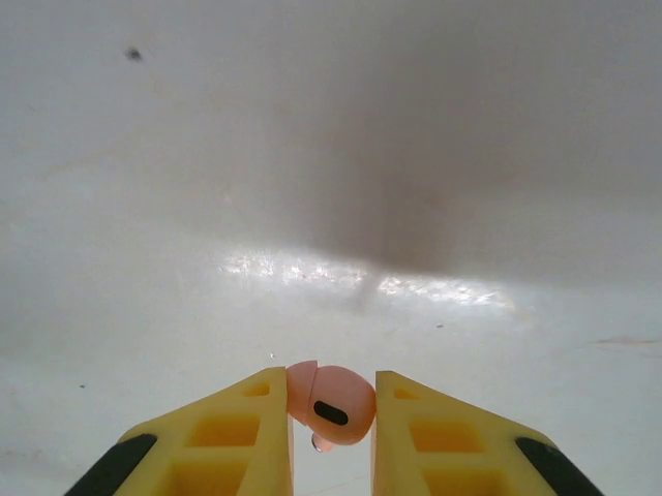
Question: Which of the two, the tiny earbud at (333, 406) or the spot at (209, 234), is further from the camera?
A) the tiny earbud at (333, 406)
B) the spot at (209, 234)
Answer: B)

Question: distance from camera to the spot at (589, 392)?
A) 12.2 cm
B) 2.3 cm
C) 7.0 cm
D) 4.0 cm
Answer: A)

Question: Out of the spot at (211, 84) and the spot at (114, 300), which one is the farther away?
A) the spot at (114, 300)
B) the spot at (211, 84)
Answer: A)

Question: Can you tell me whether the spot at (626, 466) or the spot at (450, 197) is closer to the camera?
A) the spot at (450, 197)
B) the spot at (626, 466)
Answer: A)

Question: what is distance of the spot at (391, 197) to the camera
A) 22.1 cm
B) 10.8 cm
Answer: B)

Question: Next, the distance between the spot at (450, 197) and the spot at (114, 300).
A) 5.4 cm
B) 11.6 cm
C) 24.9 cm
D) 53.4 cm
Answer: B)

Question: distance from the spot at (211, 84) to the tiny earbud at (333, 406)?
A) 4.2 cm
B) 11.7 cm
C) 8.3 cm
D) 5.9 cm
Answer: C)

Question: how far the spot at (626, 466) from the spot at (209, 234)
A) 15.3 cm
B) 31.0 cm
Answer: A)

